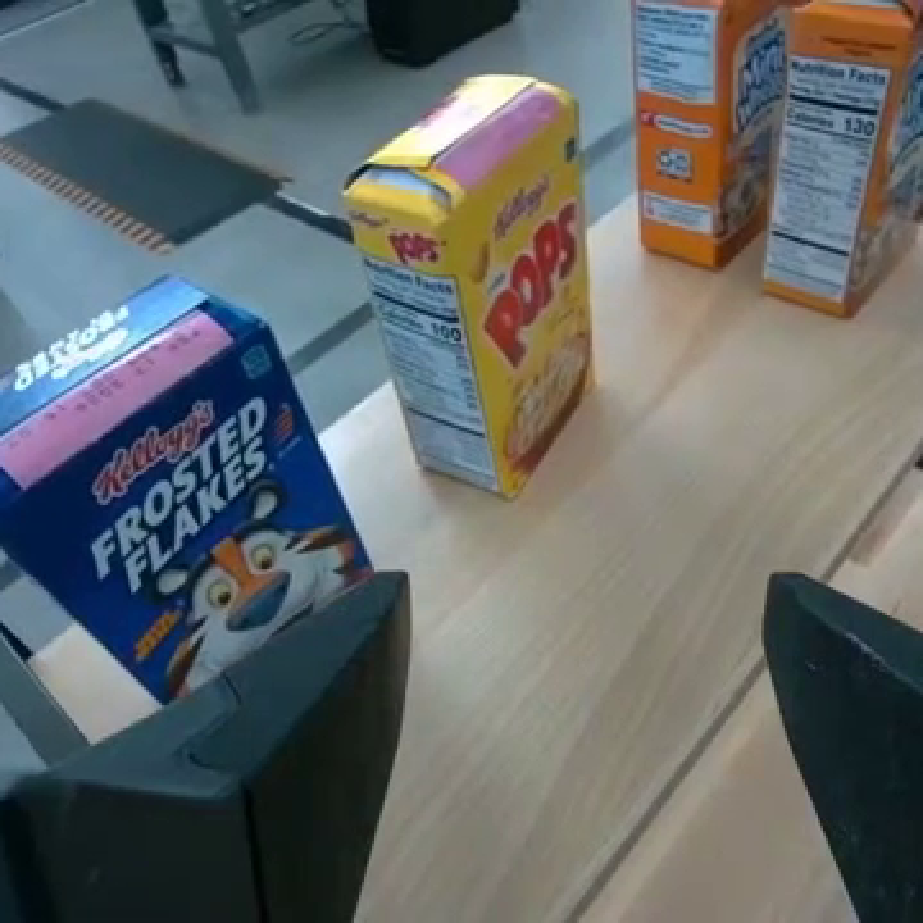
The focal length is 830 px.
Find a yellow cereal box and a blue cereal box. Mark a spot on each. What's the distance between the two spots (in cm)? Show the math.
Yellow cereal box: at (462, 193), depth ≈ 22.6 cm
Blue cereal box: at (126, 460), depth ≈ 18.1 cm
Offset in the image plane ≈ 10.1 cm
Depth offset = 22.6 - 18.1 = 4.5 cm
Total distance = √(offset in the image plane² + depth offset²) = √(10.1² + 4.5²) = 11.1 cm
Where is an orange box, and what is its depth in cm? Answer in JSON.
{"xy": [708, 42], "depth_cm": 31.3}
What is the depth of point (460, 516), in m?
0.304
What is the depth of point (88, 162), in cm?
306.2
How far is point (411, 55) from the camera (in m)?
3.236
